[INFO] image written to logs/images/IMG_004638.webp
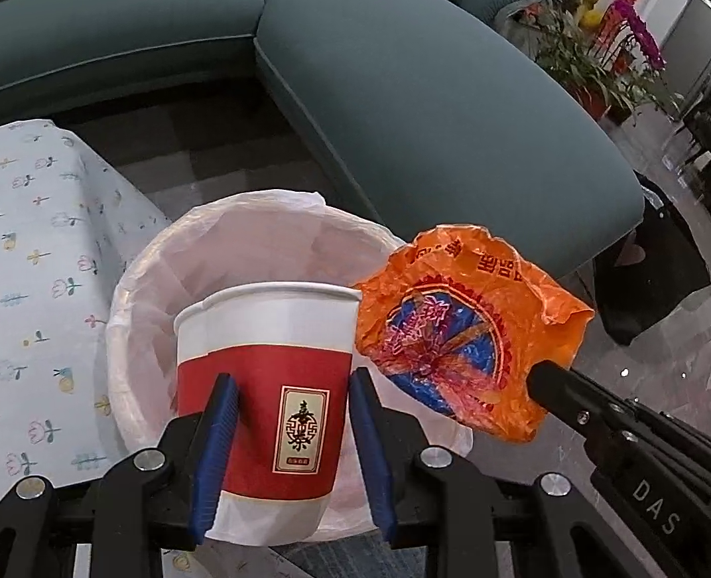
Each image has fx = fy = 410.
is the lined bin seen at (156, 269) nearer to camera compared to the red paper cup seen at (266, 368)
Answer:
no
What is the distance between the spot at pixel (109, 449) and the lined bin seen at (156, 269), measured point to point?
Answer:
around 5 inches
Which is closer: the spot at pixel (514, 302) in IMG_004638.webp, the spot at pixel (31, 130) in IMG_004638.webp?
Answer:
the spot at pixel (514, 302) in IMG_004638.webp
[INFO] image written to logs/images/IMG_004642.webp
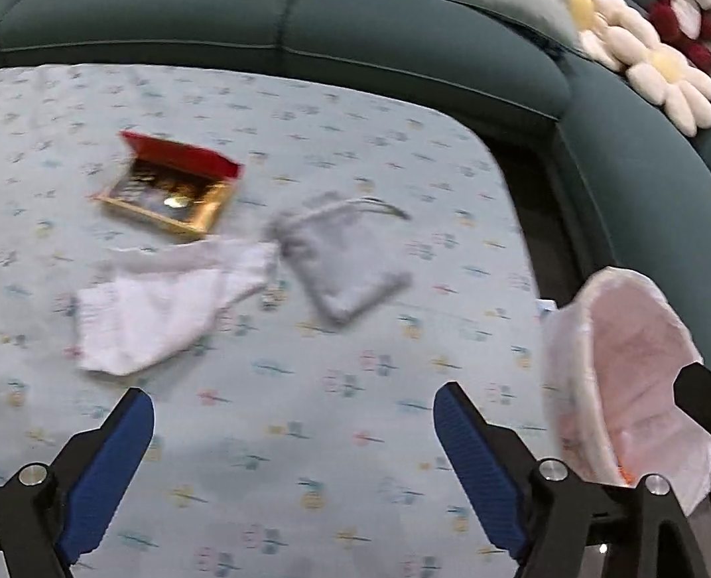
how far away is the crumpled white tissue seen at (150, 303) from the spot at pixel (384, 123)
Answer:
around 12 inches
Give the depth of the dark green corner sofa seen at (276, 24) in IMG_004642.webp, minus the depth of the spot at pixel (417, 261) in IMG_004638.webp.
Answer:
19 inches
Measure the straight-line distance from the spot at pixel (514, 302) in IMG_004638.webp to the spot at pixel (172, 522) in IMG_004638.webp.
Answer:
around 7 inches
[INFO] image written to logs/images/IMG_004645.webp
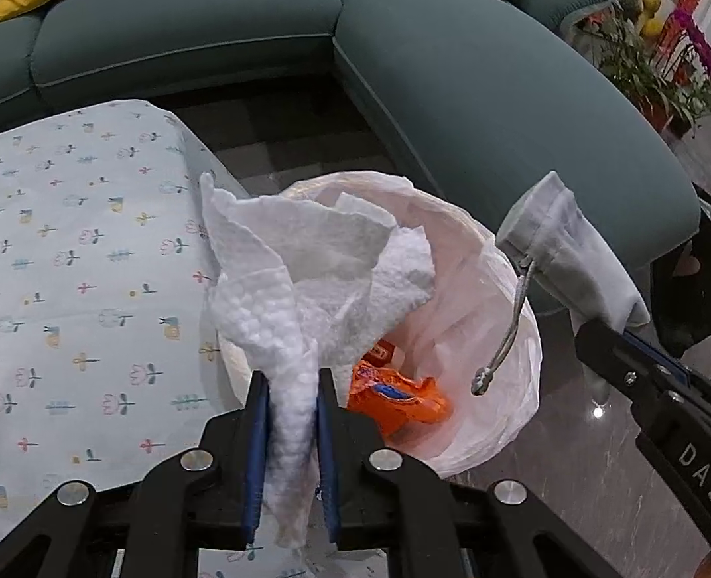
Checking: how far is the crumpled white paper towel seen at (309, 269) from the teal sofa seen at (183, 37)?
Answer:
around 32 inches
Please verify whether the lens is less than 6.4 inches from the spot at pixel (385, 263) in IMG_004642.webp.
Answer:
no
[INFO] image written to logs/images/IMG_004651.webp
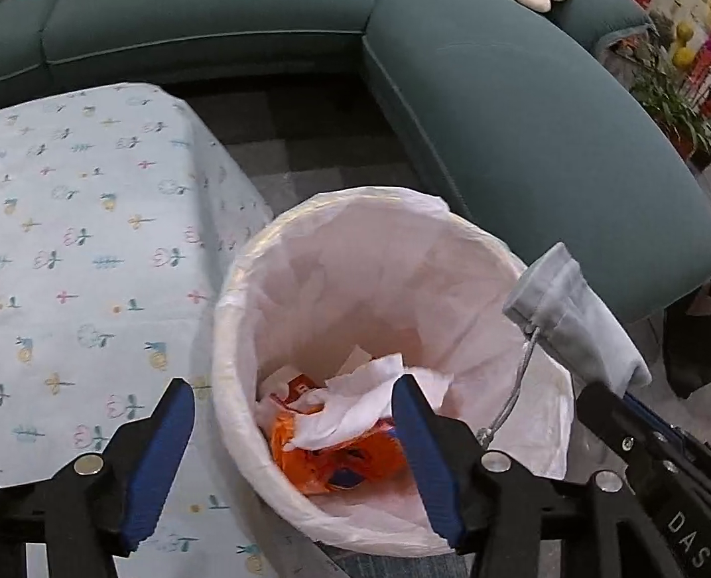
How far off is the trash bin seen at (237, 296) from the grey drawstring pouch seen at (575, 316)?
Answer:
around 7 inches
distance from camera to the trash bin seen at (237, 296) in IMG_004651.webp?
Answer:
around 9 inches
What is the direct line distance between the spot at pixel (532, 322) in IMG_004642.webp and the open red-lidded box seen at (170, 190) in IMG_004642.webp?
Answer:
around 12 inches
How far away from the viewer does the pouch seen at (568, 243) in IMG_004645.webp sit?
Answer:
around 6 inches
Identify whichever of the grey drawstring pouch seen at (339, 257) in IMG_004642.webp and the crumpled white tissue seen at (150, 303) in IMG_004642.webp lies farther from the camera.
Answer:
the grey drawstring pouch
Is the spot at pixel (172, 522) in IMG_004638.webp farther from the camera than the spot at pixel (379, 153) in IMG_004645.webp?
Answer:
no
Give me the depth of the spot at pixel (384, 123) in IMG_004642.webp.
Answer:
around 16 inches
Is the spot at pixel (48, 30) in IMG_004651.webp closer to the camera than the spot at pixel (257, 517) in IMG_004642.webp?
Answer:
no
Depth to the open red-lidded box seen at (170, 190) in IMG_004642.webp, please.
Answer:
around 11 inches
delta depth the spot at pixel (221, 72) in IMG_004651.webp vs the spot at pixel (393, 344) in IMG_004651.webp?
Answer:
around 13 inches
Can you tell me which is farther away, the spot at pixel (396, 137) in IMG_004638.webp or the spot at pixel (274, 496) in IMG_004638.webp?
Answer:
the spot at pixel (396, 137) in IMG_004638.webp
